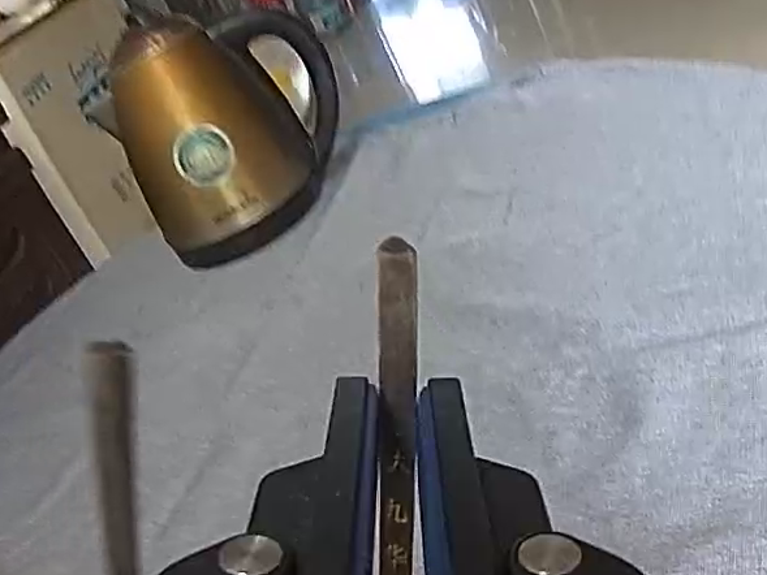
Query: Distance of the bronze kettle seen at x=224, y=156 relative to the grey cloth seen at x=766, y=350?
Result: About 47.7 centimeters, straight-line.
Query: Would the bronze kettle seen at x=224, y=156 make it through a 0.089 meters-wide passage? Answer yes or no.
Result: no
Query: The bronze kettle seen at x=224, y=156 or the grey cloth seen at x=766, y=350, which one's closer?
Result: The grey cloth is nearer the lens.
